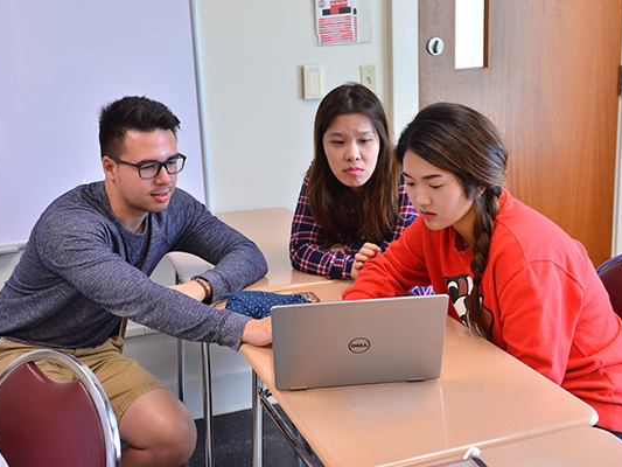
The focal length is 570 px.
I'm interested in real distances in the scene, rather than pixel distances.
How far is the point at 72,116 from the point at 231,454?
1.32m

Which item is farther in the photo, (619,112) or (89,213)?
(619,112)

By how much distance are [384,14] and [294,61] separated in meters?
0.43

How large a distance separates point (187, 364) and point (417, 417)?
1.65 metres

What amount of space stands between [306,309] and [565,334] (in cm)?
51

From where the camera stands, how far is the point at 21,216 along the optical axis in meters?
2.02

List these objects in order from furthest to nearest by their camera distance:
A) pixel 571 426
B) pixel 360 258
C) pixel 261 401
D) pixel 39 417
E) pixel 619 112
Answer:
pixel 619 112
pixel 360 258
pixel 261 401
pixel 39 417
pixel 571 426

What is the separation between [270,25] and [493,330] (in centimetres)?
160

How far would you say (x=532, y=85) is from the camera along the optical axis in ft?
8.73

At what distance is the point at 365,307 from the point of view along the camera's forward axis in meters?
0.90

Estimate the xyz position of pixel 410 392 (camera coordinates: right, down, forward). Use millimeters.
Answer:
(161, 259, 933)

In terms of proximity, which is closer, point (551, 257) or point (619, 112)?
point (551, 257)

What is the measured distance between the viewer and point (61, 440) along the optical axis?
3.30ft

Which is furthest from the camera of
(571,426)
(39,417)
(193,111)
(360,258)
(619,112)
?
(619,112)

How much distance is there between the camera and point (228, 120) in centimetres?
228

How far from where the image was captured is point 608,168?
9.44ft

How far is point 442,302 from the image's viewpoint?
2.97 ft

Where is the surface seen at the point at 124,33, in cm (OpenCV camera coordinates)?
(-67, -72, 206)

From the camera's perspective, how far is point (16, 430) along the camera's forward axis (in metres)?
1.04

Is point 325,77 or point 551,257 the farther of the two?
point 325,77

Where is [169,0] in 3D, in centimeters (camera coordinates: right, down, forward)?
(-51, -85, 210)

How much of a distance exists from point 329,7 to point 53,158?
1.21 meters

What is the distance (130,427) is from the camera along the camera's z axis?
1.44m
